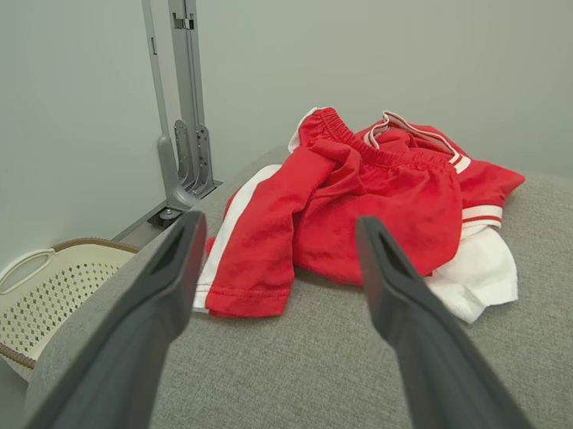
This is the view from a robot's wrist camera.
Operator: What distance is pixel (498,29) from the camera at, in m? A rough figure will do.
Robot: I'd estimate 0.59 m.
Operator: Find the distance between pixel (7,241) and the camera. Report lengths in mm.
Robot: Approximately 536 mm.
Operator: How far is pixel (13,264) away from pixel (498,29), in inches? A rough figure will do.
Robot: Around 33 in, point to point.
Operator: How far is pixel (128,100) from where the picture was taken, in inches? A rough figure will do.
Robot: About 27 in.
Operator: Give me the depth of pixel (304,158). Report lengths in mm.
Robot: Somewhere near 293 mm.
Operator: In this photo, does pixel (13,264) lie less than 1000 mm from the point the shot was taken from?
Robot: yes
